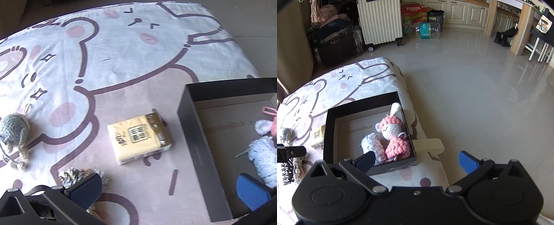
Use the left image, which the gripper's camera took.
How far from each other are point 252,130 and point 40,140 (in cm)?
34.9

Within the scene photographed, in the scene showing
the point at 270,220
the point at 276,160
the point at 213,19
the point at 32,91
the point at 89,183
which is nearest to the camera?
the point at 270,220

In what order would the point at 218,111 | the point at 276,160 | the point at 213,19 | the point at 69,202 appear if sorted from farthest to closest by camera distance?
the point at 213,19 > the point at 218,111 > the point at 276,160 > the point at 69,202

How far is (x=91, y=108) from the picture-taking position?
33.2cm

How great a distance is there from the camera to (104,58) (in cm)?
39.4

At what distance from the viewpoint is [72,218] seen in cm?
6.8

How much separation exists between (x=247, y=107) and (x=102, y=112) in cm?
24.7

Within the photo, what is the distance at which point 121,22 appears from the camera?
1.516ft

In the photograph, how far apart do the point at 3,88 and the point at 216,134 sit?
43.2cm

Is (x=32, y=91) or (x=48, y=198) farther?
(x=32, y=91)

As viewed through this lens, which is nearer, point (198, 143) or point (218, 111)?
point (198, 143)

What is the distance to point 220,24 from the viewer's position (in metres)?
0.47

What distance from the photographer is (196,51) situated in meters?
0.40

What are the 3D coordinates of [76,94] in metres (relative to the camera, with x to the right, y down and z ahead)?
(-0.110, -0.032, 0.349)

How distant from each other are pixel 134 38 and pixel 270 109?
1.028 feet

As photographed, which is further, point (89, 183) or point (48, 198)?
point (89, 183)

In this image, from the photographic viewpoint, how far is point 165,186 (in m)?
0.26

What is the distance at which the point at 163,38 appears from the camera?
1.396 feet

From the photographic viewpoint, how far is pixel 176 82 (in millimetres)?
356

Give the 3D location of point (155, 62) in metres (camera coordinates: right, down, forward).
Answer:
(0.031, -0.097, 0.385)

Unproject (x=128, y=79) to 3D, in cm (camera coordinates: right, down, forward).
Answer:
(-1.8, -5.9, 36.2)

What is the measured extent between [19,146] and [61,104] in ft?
0.34

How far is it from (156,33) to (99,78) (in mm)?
176
